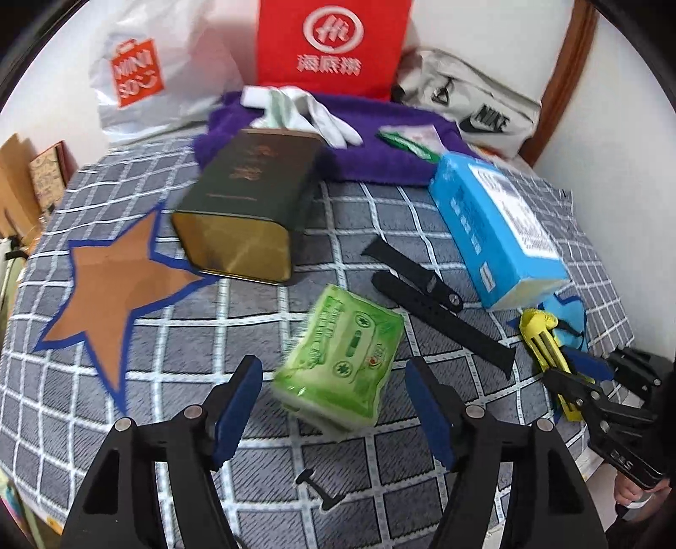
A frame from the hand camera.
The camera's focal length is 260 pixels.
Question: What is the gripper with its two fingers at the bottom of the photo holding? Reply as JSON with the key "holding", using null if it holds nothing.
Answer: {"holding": null}

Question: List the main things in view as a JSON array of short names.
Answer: ["green plastic pack", "dark tin", "orange star with blue border", "black watch with strap", "blue pack with white label", "yellow tool", "purple cloth", "white gloves", "red bag", "white plastic bag", "Nike bag", "checked tablecloth", "gripper fingers"]

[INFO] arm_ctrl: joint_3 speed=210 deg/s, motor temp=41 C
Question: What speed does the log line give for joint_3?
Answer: 210 deg/s

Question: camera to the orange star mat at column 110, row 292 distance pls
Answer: 152 mm.

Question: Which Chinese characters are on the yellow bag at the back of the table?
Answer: The bag is red, not yellow, and the characters on it are 海底捞.

